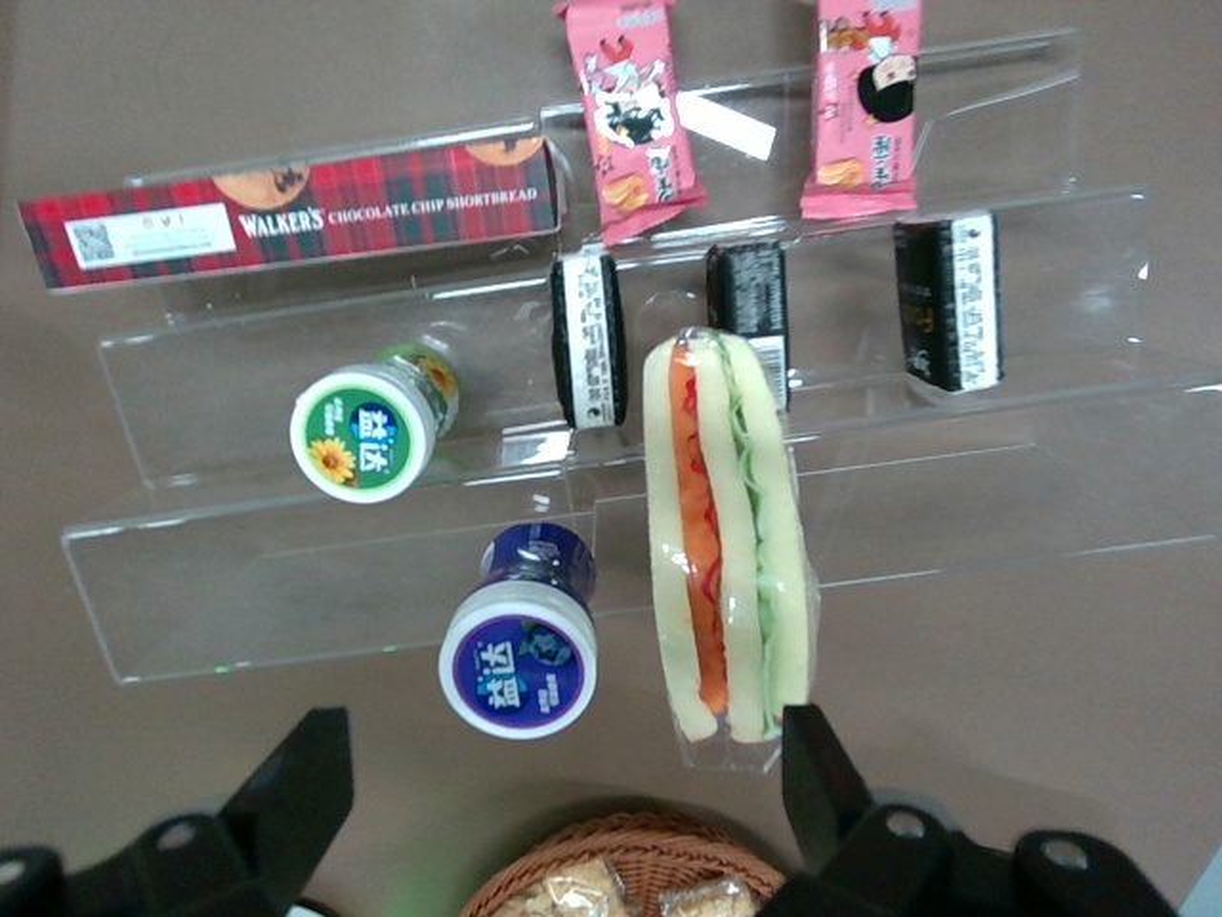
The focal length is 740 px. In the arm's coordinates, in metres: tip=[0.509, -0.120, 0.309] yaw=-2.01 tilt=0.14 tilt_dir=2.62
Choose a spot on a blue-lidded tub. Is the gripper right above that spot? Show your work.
Blue-lidded tub: pixel (518, 652)
Going straight down, the gripper lands at: (611, 408)
Offset right in the image ≈ -0.027 m
Offset up in the image ≈ -0.037 m
Image right, in the arm's axes = (cos(yaw), sin(yaw)) = (cos(-2.01), sin(-2.01)) = (-0.425, -0.905)
Image up, in the arm's axes = (-sin(yaw), cos(yaw)) = (0.905, -0.425)
Move = offset right · image right + offset up · image up = -0.027 · (-0.425, -0.905) + (-0.037) · (0.905, -0.425) = (-0.022, 0.040) m
New position = tip + move = (0.509, -0.120) + (-0.022, 0.040) = (0.487, -0.080) m
Distance to move = √((-0.022)² + 0.040²) = 0.046 m
Lined up (within 0.02 m)? 0.046 ≥ 0.02, so no
